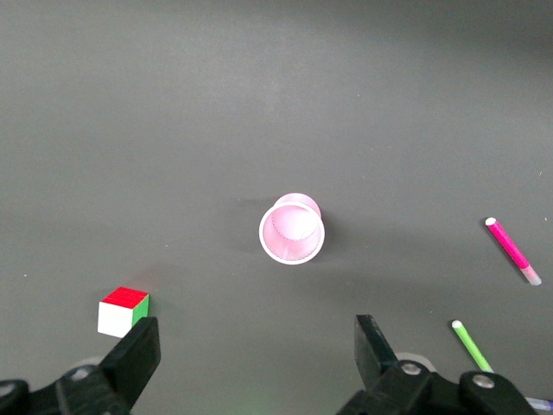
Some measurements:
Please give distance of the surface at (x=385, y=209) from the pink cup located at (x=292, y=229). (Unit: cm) about 15.2 cm
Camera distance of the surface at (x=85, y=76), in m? about 0.536 m
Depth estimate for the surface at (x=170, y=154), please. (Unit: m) about 0.548 m
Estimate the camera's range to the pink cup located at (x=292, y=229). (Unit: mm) about 545 mm
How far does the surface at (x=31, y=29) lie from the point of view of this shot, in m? about 0.529 m
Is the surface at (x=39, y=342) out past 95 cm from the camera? no
